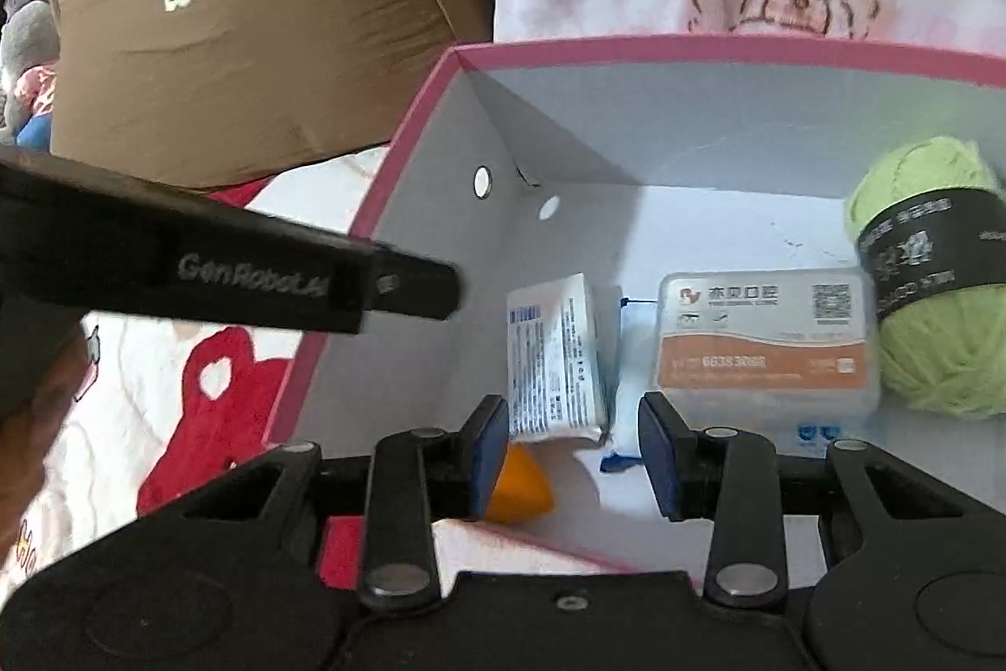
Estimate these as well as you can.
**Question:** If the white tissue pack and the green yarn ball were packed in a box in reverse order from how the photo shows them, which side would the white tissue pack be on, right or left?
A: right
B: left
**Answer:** A

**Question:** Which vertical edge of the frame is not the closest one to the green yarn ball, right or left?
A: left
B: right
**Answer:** A

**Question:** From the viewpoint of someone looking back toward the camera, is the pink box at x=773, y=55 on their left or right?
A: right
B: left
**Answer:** B

